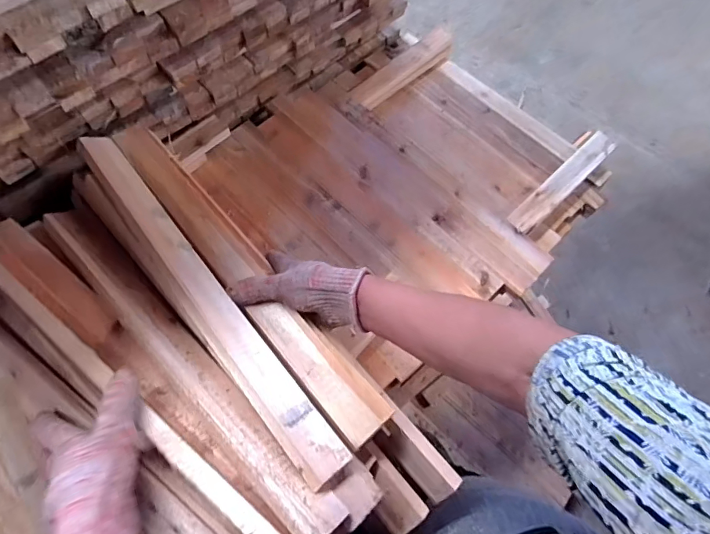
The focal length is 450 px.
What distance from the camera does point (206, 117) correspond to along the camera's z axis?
73.7 centimetres

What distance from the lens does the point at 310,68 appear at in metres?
0.813

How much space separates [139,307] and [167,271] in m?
0.050

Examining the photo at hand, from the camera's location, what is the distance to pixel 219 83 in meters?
0.693

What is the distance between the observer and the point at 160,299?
0.501 metres

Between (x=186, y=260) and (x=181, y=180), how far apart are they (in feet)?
0.421

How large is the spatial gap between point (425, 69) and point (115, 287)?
70.8cm

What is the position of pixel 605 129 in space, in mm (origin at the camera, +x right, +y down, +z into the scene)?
(1221, -676, 2214)

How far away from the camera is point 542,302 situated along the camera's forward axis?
1455 mm

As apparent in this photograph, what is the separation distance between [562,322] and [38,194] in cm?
179.5

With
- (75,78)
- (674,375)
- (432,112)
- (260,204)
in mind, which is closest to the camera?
(75,78)

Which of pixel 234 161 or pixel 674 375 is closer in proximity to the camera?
pixel 234 161

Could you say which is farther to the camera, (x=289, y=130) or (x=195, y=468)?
(x=289, y=130)

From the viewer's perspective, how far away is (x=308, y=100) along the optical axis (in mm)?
785

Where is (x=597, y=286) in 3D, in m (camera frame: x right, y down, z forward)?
(1.030, 0.077, 1.986)

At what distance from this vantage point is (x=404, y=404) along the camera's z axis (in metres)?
1.331

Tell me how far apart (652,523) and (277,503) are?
255 millimetres

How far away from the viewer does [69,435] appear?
1.283ft

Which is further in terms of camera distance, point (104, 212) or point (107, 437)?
point (104, 212)

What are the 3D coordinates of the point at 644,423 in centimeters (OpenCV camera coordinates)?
(16.1, 8.6, 26.7)

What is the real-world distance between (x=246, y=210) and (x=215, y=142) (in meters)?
0.129

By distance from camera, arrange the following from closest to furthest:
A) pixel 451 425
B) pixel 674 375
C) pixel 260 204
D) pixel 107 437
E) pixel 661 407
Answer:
pixel 661 407, pixel 107 437, pixel 260 204, pixel 451 425, pixel 674 375

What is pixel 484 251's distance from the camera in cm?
67.8
